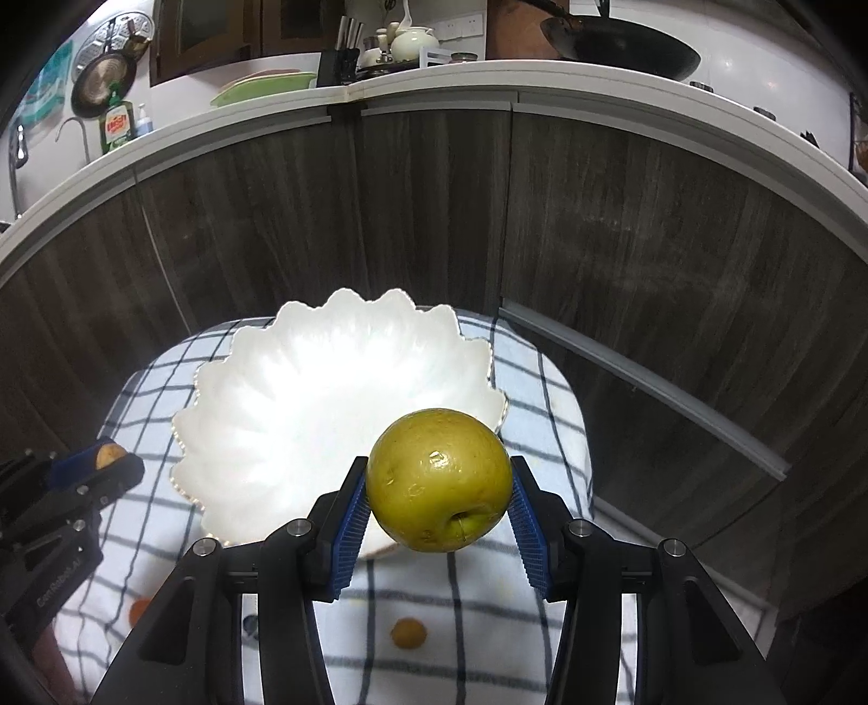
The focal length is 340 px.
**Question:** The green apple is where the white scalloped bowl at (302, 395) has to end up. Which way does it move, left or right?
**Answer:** right

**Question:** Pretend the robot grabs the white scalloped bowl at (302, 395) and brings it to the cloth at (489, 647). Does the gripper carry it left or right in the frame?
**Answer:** right

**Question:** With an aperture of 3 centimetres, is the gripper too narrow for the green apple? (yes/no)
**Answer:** yes

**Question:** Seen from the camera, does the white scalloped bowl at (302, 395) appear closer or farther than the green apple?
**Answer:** farther

